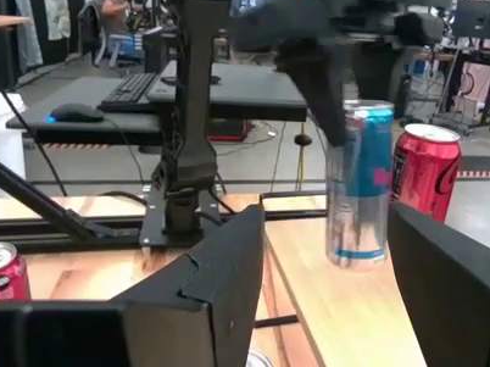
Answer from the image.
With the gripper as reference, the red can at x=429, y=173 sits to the right.
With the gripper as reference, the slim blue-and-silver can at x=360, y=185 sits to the right.
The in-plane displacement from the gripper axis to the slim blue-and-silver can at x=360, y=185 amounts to 4 cm right and 8 cm down.
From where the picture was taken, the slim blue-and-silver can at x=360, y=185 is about 31 cm away.
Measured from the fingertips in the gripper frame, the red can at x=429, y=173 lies 12 cm right, 10 cm down and 25 cm forward.
